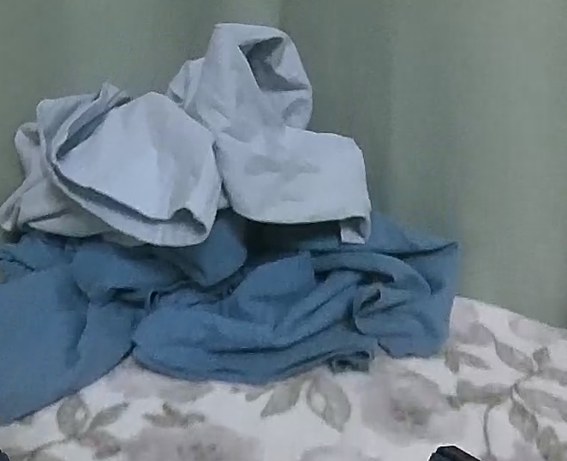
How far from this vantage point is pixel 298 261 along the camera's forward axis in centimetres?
47.4

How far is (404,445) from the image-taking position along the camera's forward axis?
337 mm

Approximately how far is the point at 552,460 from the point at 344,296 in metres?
0.19

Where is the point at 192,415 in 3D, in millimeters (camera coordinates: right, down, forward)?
(-52, 107, 358)

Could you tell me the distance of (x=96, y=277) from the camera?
42.4 cm

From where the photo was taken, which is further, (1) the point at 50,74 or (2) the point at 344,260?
(1) the point at 50,74

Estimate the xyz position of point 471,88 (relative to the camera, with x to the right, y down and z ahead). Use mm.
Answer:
(137, -104, 446)

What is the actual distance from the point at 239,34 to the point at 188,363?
21.4cm

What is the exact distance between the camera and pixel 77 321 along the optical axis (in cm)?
42.1

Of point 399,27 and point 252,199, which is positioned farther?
point 399,27

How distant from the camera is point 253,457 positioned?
324 millimetres

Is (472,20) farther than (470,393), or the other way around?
(472,20)

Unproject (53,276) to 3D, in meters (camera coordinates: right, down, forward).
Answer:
(-0.172, 0.033, 0.459)

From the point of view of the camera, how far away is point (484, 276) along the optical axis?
489mm

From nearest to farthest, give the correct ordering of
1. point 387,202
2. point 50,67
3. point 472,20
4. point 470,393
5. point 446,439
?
point 446,439, point 470,393, point 472,20, point 387,202, point 50,67

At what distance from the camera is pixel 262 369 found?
15.73 inches

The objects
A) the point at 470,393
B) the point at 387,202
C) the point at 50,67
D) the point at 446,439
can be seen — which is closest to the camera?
the point at 446,439

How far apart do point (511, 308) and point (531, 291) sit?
0.02 metres

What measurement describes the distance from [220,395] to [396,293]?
5.59 inches

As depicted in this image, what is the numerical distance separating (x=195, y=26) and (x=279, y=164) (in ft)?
0.60

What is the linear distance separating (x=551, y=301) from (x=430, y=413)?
0.18 m

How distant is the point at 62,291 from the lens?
45.1cm

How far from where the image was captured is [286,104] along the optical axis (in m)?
0.45
